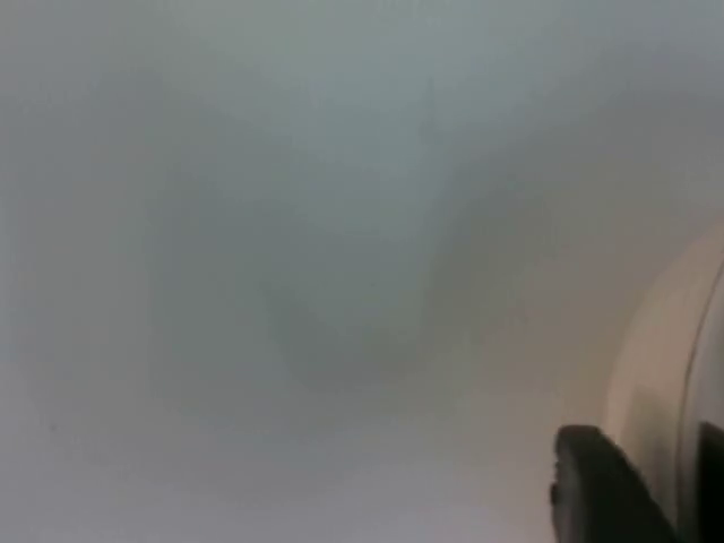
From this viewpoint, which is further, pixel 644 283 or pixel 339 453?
pixel 644 283

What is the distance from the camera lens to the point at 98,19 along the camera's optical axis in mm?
161

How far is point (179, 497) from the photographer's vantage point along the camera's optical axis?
15.2 cm

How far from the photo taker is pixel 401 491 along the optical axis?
0.533 feet

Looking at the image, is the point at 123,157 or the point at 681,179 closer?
the point at 123,157

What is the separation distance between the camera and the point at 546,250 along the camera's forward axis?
0.177m

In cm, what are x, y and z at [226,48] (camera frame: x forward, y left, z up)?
(16.6, 3.3, 5.6)

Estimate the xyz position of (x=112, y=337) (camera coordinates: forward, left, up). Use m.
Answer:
(0.153, 0.056, -0.012)

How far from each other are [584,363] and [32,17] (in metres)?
0.154

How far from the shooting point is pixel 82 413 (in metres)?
0.150

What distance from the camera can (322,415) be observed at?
0.527 feet

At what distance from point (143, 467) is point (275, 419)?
0.098ft

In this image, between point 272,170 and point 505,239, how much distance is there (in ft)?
0.198

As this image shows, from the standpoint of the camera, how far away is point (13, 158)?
15.3 cm

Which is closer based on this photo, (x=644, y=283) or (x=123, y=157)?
(x=123, y=157)

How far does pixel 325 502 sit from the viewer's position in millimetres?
158

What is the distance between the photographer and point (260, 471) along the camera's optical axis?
15.6 cm

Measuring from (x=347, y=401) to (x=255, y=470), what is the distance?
0.085 ft

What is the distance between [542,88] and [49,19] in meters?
0.121

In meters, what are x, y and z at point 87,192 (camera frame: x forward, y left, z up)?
(0.156, 0.062, 0.020)
